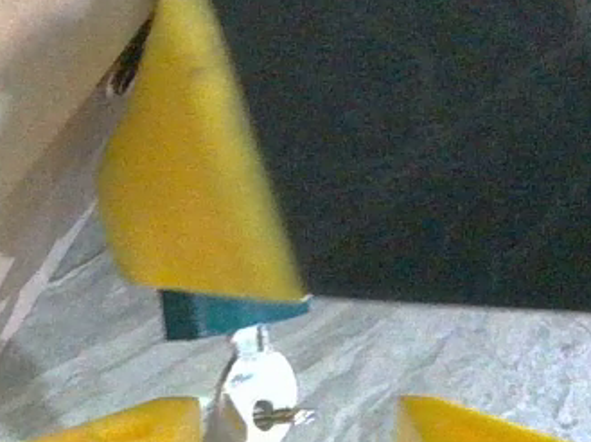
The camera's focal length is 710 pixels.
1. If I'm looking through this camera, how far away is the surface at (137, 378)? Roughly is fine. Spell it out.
thirteen centimetres
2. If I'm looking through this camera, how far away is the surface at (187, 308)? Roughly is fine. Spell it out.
nine centimetres
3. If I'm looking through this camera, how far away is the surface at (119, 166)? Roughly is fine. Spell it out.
eight centimetres
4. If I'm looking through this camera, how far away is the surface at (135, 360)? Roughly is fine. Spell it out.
thirteen centimetres
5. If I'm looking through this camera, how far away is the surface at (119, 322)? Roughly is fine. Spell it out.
fourteen centimetres
